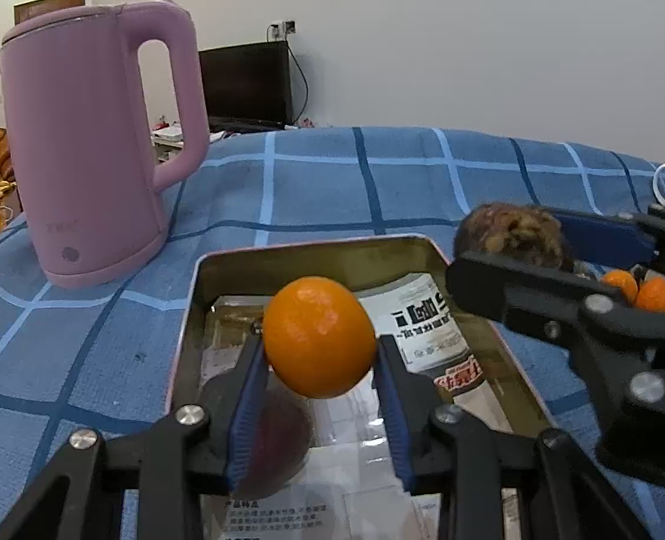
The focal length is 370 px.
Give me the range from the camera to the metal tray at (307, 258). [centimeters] 23.4
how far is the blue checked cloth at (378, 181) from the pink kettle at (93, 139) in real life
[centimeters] 28.0
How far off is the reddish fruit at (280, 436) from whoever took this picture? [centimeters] 13.2
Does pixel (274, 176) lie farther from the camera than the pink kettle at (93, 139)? Yes
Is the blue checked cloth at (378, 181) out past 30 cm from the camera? Yes
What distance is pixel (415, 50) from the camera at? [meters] 1.290
